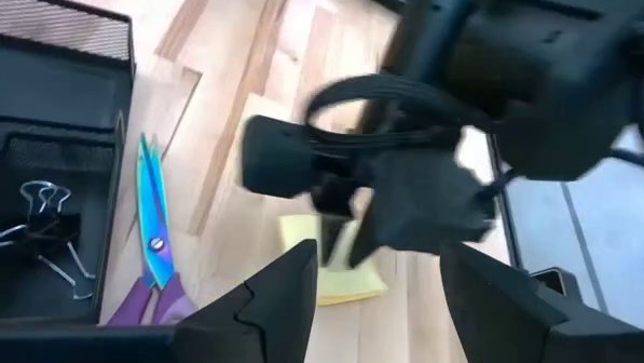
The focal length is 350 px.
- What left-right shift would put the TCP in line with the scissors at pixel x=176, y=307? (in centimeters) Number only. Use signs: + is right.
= -12.0
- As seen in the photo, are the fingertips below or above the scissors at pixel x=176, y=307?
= above
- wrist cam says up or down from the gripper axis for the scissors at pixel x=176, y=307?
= down
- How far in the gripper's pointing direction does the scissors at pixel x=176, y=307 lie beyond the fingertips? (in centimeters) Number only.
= 8.6
